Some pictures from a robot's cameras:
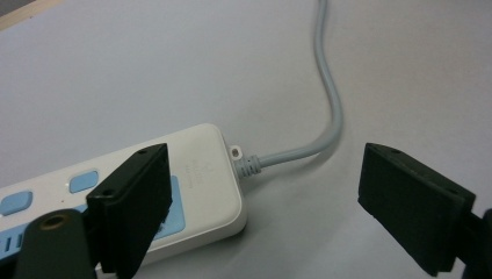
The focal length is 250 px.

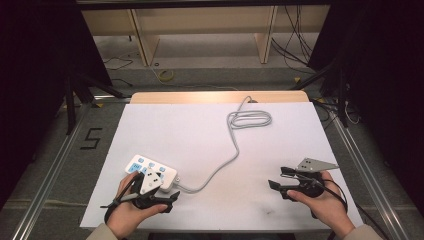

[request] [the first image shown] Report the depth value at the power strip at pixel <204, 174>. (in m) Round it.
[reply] Looks like 0.16 meters.
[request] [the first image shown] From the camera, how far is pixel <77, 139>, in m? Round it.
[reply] Somewhere near 0.22 meters.
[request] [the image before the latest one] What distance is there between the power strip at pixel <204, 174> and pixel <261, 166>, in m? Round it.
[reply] Best guess: 0.04 meters.
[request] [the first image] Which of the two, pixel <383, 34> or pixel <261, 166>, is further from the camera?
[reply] Pixel <383, 34> is the farther one.
